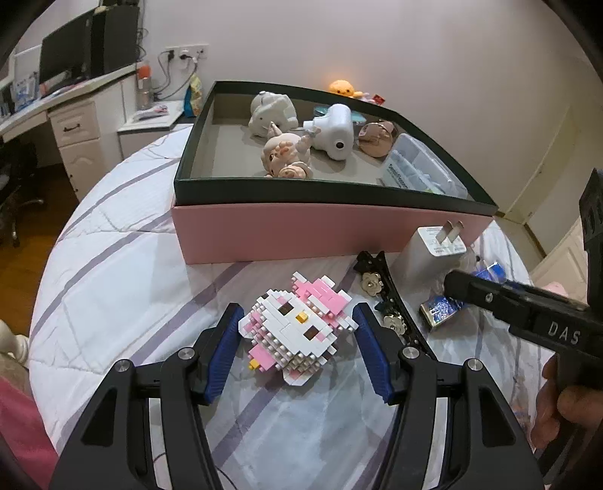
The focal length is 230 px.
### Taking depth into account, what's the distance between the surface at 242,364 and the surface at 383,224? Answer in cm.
approx. 11.6 centimeters

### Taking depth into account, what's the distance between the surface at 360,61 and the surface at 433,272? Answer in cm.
approx. 138.4 centimeters

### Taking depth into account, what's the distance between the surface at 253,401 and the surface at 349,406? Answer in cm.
approx. 4.8 centimeters

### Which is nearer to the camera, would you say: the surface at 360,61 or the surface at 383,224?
the surface at 383,224

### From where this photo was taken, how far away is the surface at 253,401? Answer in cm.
approx. 9.0 centimeters

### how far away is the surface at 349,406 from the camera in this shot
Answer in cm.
approx. 9.5 centimeters

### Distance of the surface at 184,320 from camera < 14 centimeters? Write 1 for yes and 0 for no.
1

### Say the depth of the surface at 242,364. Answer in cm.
approx. 10.1 centimeters

